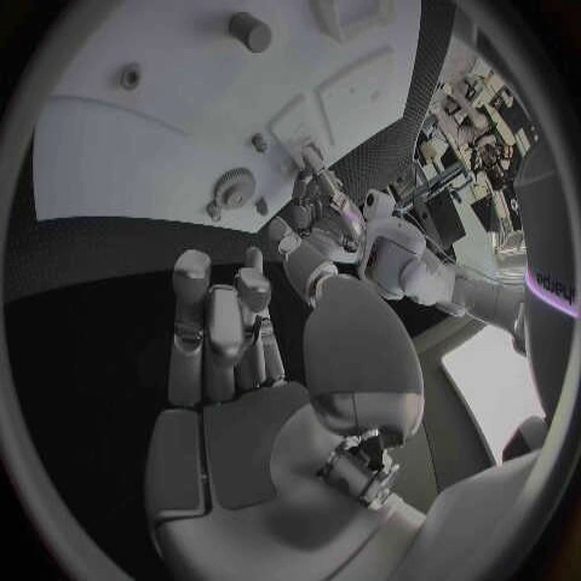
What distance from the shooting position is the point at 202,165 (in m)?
0.151

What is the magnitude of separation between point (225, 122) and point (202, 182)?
0.232 ft

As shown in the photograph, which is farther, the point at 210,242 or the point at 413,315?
the point at 413,315

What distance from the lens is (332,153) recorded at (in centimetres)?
24.7

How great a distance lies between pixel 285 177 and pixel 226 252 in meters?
0.216

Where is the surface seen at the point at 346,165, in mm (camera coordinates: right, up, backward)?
(134, 220, -306)

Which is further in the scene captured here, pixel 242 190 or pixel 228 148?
pixel 242 190

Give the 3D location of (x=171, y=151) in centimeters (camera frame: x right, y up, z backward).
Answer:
(-11.2, 10.8, -11.3)

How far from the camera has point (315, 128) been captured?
0.581ft

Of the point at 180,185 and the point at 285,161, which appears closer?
the point at 180,185

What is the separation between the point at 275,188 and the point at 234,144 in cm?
12.5

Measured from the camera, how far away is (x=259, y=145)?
0.156 meters

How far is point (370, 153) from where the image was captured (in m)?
0.294

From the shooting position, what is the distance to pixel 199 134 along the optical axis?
118mm

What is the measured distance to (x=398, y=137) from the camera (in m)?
0.265

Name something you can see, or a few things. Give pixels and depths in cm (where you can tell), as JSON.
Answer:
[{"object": "round peg", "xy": [251, 30]}, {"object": "gear", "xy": [226, 190], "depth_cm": 19.1}]

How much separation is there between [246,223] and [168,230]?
0.157m

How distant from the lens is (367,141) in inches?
9.82
